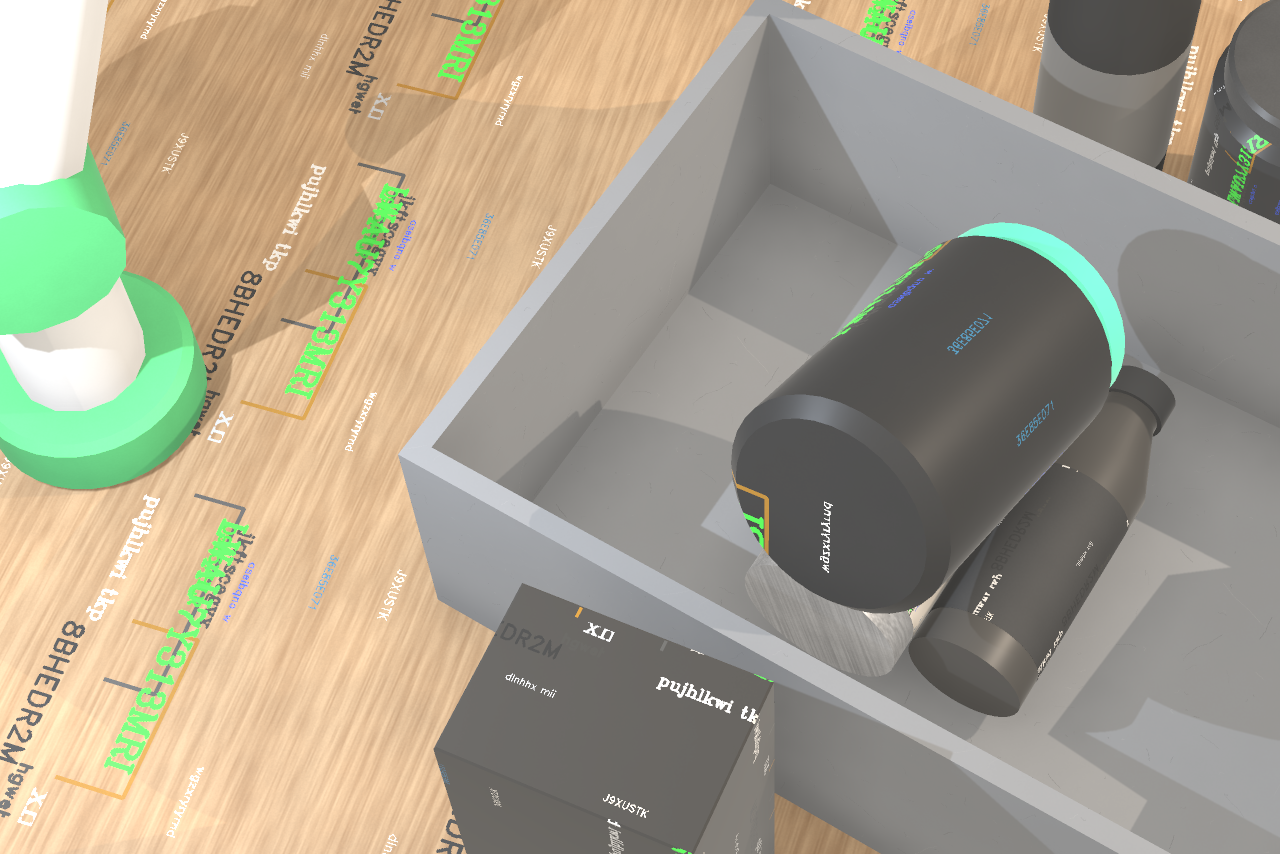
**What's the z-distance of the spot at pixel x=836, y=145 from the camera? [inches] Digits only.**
40.2

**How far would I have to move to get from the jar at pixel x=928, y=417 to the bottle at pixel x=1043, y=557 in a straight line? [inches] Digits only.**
5.6

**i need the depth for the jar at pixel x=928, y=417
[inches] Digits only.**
31.5

